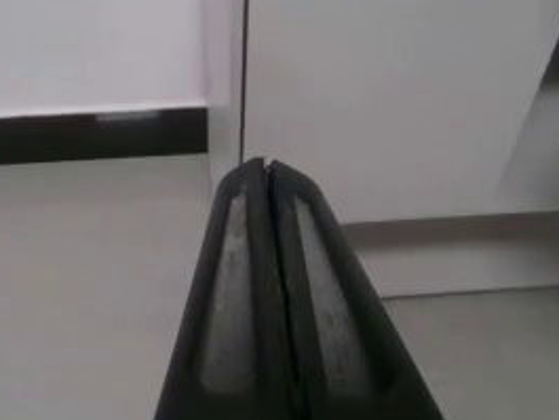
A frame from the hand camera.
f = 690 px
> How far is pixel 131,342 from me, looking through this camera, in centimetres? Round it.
77 cm.
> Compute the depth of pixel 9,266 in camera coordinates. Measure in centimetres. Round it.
83 cm.
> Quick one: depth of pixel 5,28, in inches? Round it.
32 in.
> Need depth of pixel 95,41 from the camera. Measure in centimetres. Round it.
85 cm.
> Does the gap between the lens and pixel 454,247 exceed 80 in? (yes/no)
No.
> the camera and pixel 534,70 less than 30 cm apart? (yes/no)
No.
